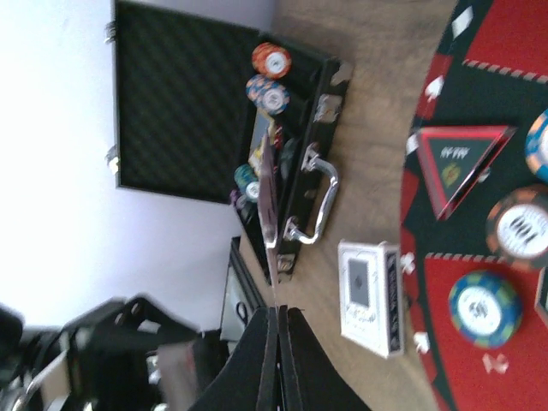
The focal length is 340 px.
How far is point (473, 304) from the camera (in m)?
0.198
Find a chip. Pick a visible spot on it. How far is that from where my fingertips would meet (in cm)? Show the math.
Where the fingertips would meet: pixel (277, 326), depth ≈ 9.5 cm
Chip: pixel (485, 308), depth ≈ 19.1 cm
Forward = object depth - fingertip depth = 19.1 - 9.5 = 9.6 cm
Right of the fingertips ≈ 12.2 cm
Down from the fingertips ≈ 2.5 cm
Total distance = √(forward² + right² + down²) = √(9.6² + 12.2² + 2.5²) = 15.7 cm
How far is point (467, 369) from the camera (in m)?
0.217
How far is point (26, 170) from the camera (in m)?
0.553
